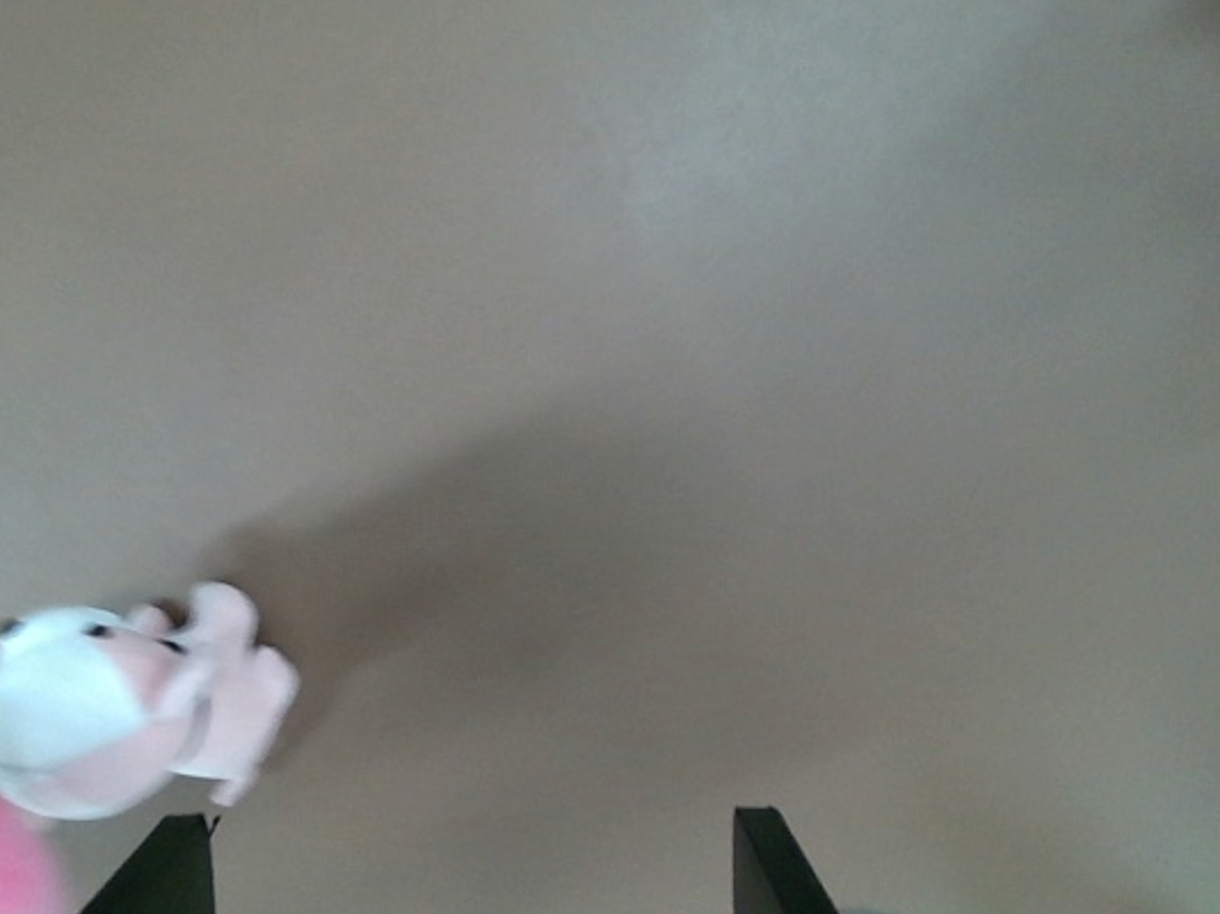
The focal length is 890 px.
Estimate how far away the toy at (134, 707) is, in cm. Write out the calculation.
True size ≈ 9.7 cm
Edges: (127, 618), (143, 798)
Size in the image = sqrt((143 - 127)^2 + (798 - 618)^2) = 181 px
Depth = focal length * true size / size in the image = 890 * 9.7 / 181 = 47.7 cm
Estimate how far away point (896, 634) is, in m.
0.56
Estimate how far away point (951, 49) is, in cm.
47.6
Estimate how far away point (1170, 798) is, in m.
0.57
